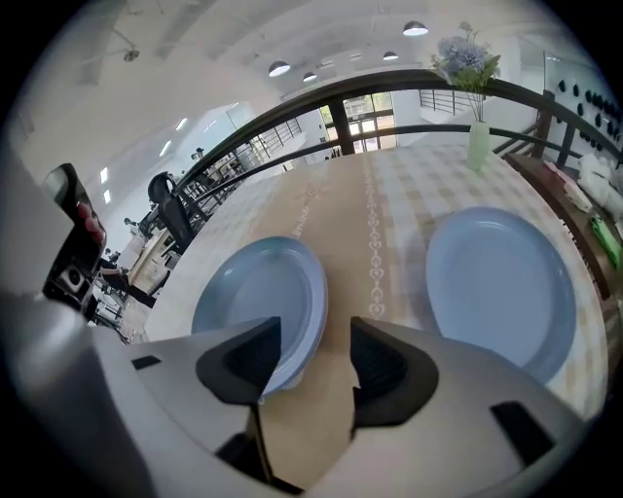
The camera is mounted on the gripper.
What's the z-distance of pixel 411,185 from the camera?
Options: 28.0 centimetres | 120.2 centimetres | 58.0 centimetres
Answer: 28.0 centimetres
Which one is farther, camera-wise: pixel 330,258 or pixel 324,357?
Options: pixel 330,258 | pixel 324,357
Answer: pixel 330,258
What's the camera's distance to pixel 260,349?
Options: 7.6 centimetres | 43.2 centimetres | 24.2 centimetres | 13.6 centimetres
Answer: 7.6 centimetres
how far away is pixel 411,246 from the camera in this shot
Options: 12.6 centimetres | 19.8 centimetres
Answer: 19.8 centimetres
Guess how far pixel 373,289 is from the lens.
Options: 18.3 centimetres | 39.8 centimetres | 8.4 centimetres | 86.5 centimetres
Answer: 18.3 centimetres
